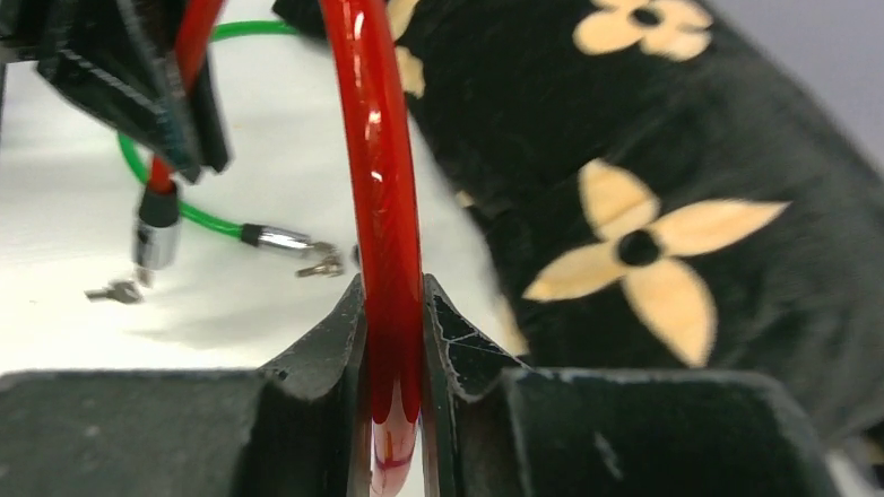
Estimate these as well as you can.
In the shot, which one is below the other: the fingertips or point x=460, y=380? In the shot, point x=460, y=380 is below the fingertips.
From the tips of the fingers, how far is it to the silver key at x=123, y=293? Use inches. 13 in from the fingertips.
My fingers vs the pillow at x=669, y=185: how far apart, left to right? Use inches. Around 8 in to the right.
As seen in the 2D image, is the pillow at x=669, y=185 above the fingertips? Yes.
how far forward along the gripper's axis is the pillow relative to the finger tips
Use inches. About 6 in, forward only.
